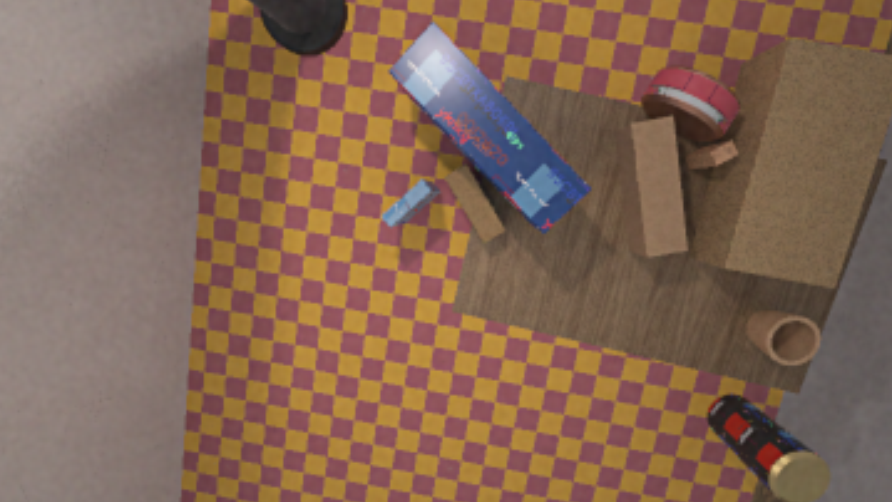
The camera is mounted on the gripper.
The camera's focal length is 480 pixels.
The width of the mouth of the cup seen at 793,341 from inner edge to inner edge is 4 centimetres.
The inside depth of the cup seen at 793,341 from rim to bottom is 5 centimetres.
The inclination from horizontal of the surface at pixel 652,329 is 0°.
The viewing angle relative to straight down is 8°.
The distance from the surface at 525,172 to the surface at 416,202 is 11 centimetres.
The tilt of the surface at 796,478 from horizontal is 0°.
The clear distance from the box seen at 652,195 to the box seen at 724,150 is 3 centimetres.
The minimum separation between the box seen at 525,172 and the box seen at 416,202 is 5 centimetres.
